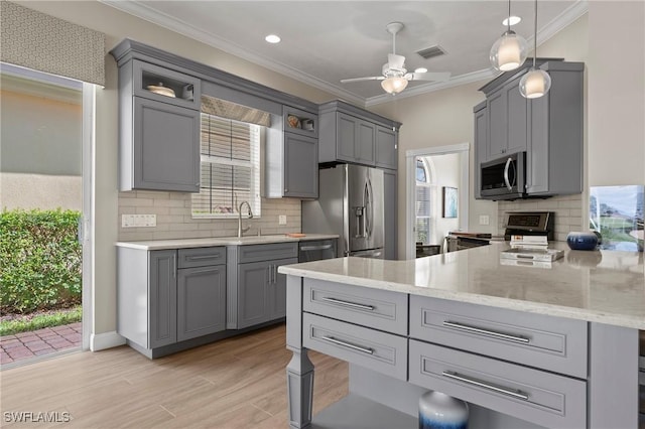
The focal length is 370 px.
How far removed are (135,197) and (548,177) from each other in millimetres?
3750

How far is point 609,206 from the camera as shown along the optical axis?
296 centimetres

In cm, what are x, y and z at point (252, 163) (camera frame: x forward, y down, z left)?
(442, -60, 83)

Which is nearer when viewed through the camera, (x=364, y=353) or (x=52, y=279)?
(x=364, y=353)

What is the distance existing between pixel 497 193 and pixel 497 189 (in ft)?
0.15

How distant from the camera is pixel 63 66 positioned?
9.41 feet

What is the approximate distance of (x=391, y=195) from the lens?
5.56 metres

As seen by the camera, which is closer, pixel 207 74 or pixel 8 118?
pixel 8 118

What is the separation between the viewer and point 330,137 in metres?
4.72

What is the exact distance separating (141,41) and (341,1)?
1.85 metres

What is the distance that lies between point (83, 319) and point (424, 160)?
253 inches

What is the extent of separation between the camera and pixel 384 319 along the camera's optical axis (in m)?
1.38

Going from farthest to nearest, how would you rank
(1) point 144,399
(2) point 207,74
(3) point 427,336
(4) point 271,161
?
(4) point 271,161 → (2) point 207,74 → (1) point 144,399 → (3) point 427,336

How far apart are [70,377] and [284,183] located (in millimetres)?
2655

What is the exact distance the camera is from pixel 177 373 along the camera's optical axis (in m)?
2.71

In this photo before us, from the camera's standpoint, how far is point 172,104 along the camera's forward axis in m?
3.33

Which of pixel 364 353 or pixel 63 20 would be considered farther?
pixel 63 20

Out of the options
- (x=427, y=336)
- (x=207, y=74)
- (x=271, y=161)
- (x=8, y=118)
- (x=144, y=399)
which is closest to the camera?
(x=427, y=336)

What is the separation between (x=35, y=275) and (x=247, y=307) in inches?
71.5

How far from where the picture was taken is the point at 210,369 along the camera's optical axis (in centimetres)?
280

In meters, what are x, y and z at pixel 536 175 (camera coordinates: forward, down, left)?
(3.49, -0.36, -2.00)

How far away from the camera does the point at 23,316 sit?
318cm

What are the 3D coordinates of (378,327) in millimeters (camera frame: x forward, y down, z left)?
(1395, 424, -209)
